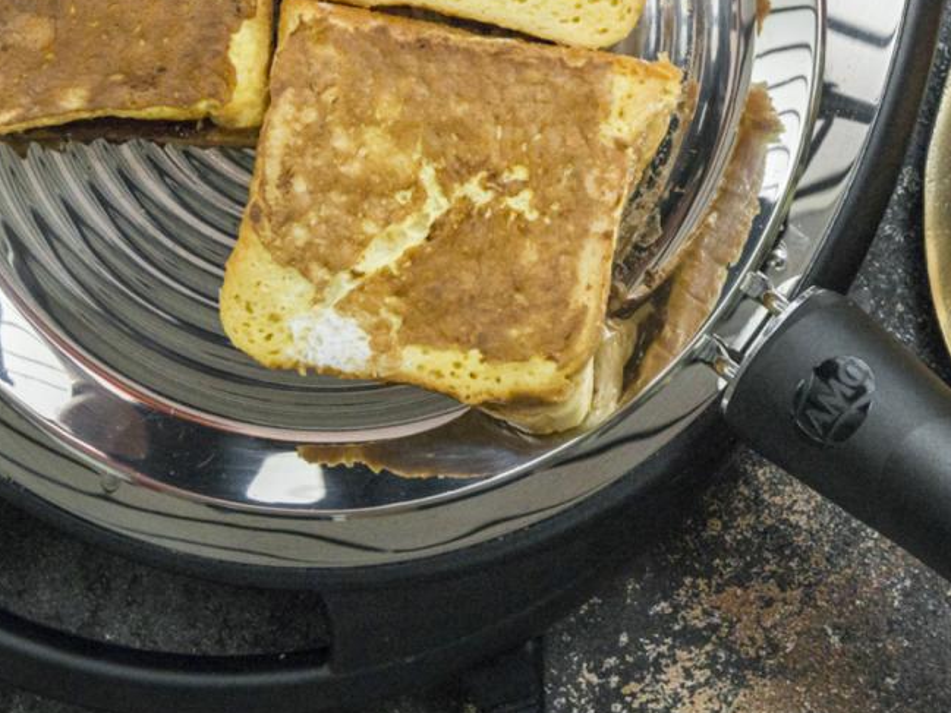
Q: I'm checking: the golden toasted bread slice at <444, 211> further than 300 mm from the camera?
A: yep
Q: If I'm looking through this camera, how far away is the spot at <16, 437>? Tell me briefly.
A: Around 514 mm.
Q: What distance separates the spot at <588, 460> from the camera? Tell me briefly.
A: Maybe 504 mm.
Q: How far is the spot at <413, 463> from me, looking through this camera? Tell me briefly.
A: About 505 mm from the camera.
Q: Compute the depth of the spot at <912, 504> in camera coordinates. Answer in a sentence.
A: The depth is 459 mm.
